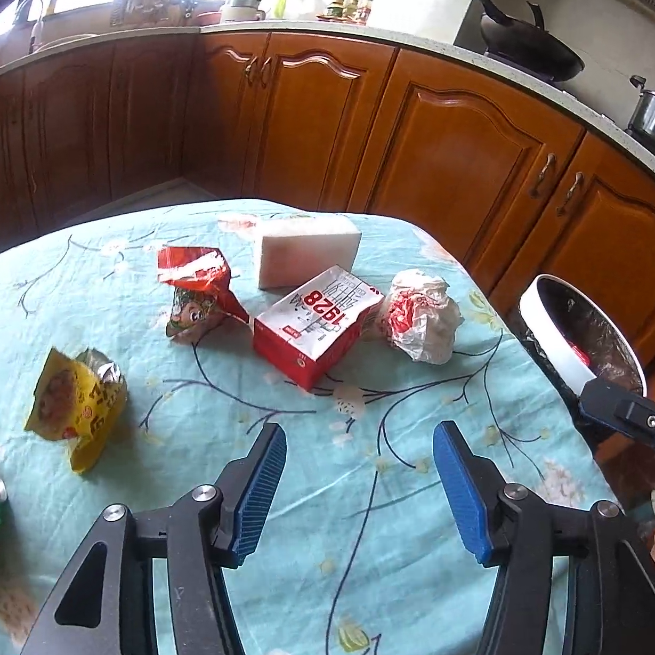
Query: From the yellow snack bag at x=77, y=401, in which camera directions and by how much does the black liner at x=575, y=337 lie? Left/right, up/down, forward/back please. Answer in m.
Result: 0.426 meters to the right, 0.038 meters up, 0.238 meters forward.
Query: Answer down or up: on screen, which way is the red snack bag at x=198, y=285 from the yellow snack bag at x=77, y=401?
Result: Up.
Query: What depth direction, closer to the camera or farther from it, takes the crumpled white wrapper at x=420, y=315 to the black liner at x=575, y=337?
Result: Farther.
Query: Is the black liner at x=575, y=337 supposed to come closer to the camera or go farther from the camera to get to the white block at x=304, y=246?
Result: Closer.
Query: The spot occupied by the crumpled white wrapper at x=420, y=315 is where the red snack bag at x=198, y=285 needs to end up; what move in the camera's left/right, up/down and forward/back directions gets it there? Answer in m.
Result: 0.137 meters to the right, 0.017 meters down, 0.028 meters forward.
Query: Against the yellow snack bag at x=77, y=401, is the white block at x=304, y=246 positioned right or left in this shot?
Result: Right.
